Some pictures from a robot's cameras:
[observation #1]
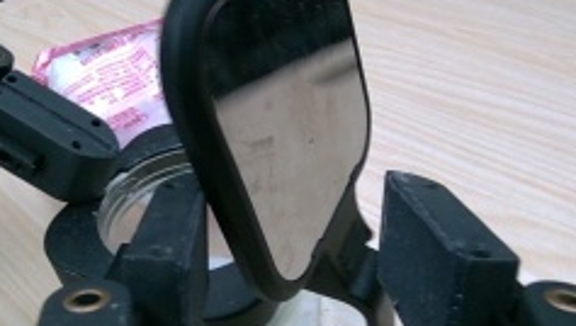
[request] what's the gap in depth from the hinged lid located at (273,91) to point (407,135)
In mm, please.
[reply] 211 millimeters
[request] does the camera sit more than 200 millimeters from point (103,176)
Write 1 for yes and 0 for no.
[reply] 0
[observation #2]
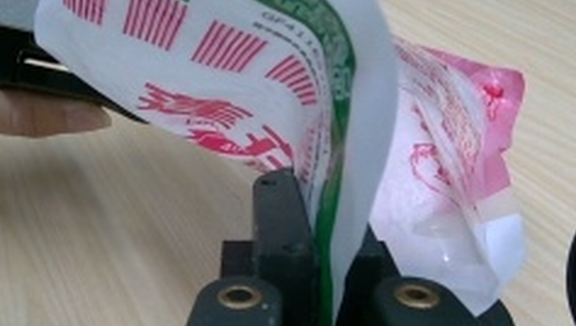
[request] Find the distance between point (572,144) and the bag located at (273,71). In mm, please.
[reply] 288 millimeters
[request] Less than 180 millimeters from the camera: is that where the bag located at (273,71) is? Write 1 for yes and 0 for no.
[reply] 1
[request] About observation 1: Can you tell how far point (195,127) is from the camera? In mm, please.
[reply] 77 millimeters
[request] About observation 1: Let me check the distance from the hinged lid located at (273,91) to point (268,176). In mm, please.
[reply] 18 millimeters
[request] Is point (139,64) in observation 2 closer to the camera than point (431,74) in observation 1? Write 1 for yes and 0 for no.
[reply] 1
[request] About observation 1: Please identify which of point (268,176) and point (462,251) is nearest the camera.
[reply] point (462,251)
